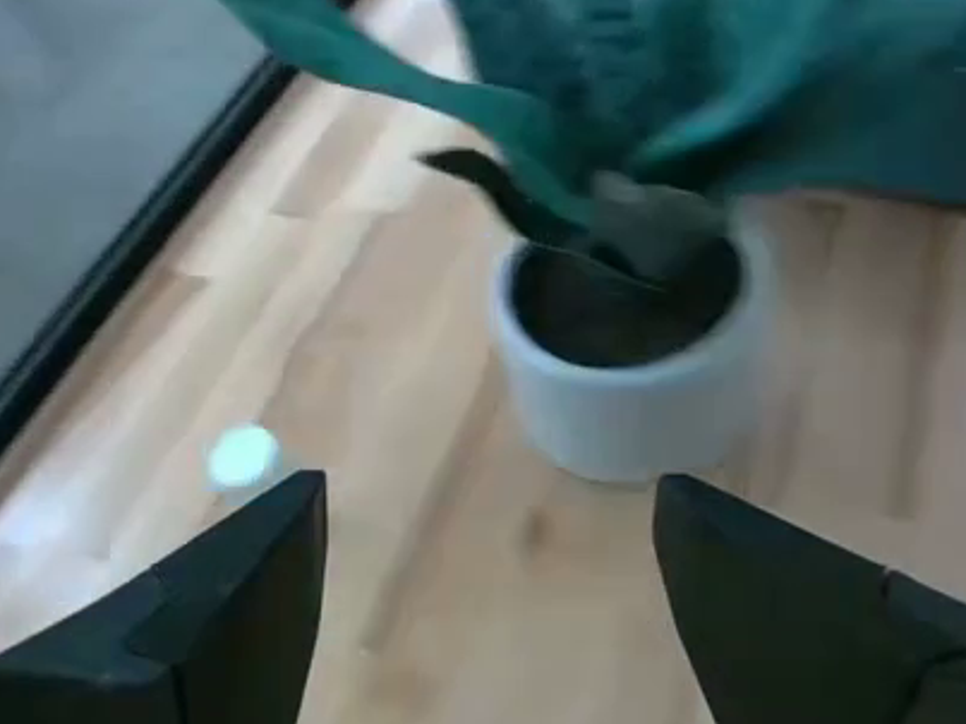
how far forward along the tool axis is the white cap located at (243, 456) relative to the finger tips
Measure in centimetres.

16.3cm.

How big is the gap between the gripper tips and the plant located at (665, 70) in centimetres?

17.7cm.

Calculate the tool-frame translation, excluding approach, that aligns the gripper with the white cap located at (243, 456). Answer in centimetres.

Left: 7.8cm, then down: 7.3cm.

